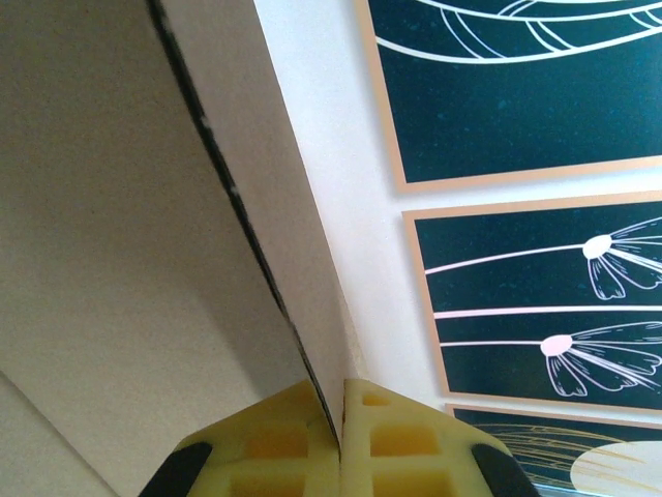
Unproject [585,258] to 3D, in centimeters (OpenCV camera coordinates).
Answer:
(24.8, 0.7, 39.1)

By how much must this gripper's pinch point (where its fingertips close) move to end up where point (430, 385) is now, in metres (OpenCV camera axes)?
(0.147, 0.162, 0.500)

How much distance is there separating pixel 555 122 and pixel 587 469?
22.55 inches

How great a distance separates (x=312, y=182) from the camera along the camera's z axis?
0.421 metres

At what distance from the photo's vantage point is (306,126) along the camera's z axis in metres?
0.383

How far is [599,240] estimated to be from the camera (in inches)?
14.80

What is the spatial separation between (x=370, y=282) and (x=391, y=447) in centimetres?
41.9

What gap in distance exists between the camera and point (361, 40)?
324 mm

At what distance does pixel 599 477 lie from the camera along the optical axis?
62.6cm

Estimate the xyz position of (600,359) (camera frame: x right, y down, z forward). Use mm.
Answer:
(315, 126, 470)

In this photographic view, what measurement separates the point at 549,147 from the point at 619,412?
1.290ft

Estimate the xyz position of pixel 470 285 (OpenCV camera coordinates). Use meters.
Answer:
(0.157, 0.038, 0.454)

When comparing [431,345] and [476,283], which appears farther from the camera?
[431,345]

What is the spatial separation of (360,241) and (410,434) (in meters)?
0.386

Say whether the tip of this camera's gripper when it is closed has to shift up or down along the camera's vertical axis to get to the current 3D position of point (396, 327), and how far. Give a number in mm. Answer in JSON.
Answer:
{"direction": "down", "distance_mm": 65}

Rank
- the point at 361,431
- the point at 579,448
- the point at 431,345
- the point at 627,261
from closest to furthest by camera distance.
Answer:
the point at 361,431
the point at 627,261
the point at 431,345
the point at 579,448

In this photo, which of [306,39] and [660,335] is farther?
[660,335]

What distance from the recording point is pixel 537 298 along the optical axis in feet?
1.443

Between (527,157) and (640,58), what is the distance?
97 mm

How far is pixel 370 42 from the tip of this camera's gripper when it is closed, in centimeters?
30.5

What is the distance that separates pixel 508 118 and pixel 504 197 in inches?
2.96

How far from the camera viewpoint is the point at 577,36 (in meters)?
0.283

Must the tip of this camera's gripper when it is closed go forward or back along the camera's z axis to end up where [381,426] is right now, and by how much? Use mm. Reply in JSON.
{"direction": "back", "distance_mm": 22}

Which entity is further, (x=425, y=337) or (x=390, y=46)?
(x=425, y=337)

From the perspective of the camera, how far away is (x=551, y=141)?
0.332 m

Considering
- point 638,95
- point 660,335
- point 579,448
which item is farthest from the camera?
point 579,448

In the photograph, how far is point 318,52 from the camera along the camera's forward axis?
13.29 inches
